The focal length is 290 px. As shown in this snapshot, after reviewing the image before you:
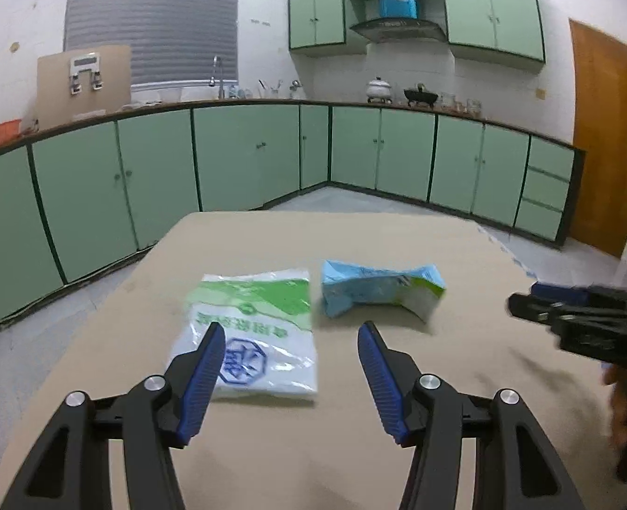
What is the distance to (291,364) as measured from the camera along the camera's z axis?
7.59 inches

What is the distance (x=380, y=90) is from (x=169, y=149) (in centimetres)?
180.2

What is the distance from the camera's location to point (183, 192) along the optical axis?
4.665 ft

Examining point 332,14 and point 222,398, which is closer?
point 222,398

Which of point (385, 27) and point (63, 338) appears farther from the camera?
point (385, 27)

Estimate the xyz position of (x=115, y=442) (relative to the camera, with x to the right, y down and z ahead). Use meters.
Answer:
(-0.131, 0.129, 0.127)

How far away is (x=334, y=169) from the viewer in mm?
2491

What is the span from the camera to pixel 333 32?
1985mm

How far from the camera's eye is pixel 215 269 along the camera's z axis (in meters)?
0.337

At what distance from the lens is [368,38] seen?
2104 millimetres

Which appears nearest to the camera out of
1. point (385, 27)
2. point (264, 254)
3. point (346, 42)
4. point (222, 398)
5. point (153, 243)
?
point (222, 398)

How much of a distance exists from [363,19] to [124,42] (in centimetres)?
216.8

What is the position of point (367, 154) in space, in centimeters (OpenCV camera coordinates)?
(45.8, -82.8, 224.3)

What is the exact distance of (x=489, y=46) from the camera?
1357mm

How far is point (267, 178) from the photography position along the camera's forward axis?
75.23 inches

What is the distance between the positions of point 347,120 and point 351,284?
229.3cm

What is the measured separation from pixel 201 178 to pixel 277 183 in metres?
0.650

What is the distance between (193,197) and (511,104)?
2.595 m

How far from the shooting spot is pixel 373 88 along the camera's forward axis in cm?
213.4

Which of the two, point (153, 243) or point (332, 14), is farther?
point (332, 14)

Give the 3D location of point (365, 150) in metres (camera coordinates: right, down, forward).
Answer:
(0.444, -0.862, 2.244)

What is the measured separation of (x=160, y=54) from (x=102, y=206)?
1192 mm

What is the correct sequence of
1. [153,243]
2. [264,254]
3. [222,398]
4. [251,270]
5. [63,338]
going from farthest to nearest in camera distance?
[153,243], [63,338], [264,254], [251,270], [222,398]
